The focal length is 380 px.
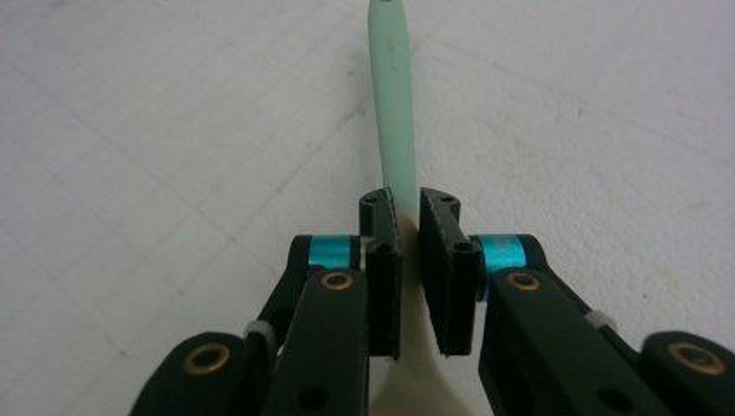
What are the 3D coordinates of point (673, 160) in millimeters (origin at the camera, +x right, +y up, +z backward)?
(114, 17, -139)

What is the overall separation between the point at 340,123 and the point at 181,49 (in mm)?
95

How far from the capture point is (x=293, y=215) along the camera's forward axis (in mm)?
136

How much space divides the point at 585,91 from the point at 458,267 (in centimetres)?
12.7

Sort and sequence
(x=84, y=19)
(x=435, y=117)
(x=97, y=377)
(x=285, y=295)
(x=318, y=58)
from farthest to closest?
1. (x=84, y=19)
2. (x=318, y=58)
3. (x=435, y=117)
4. (x=97, y=377)
5. (x=285, y=295)

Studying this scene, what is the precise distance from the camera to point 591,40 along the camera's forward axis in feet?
0.562

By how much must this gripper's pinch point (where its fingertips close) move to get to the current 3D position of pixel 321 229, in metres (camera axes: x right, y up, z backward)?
(-0.025, -0.001, -0.021)

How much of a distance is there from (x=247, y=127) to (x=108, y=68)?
0.084 metres

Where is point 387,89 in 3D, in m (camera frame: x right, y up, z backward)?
(0.008, 0.048, -0.155)

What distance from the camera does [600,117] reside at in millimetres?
150

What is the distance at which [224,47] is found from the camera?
0.181 meters

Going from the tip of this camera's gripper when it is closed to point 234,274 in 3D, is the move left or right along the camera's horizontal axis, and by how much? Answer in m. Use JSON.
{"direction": "left", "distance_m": 0.053}

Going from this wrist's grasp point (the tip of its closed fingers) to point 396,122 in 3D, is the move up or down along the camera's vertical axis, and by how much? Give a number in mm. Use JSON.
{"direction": "up", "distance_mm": 40}

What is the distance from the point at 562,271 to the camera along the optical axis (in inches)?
4.79

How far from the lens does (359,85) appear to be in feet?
0.541

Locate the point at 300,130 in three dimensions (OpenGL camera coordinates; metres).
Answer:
(-0.027, 0.031, -0.154)

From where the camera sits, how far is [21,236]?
13.8 centimetres

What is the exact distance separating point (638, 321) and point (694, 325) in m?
0.016

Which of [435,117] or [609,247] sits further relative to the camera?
[435,117]

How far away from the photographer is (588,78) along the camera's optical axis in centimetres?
16.0

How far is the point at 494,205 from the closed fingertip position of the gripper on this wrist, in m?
0.043

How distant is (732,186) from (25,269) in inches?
9.90

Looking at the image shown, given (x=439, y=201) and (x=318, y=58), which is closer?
(x=439, y=201)

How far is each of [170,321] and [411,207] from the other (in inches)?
3.35

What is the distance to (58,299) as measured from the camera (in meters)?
0.126

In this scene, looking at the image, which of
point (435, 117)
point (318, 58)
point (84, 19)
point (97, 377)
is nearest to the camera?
point (97, 377)
